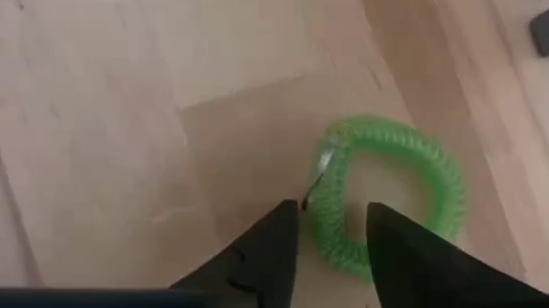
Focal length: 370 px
pixel x=443, y=245 camera distance: 74 mm
lens-to-pixel x=5, y=278 distance: 94 mm
distance pixel x=541, y=196 to pixel x=443, y=245: 71 mm
pixel x=20, y=34 to pixel x=220, y=161 straight line: 60 mm
larger camera distance pixel x=20, y=34 or pixel x=539, y=85: pixel x=539, y=85
est. distance pixel x=5, y=278 to pixel x=539, y=85: 170 mm
